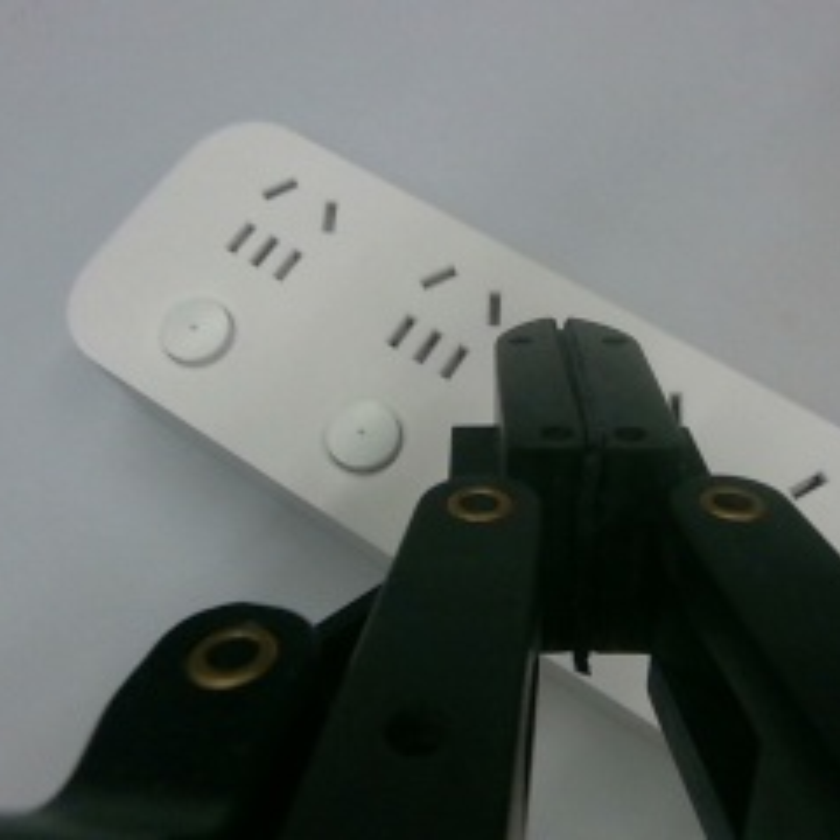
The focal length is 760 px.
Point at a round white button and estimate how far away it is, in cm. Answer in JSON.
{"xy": [365, 432], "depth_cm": 14.6}
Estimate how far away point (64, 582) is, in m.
0.169
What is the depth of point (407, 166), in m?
0.204
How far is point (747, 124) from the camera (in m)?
0.208
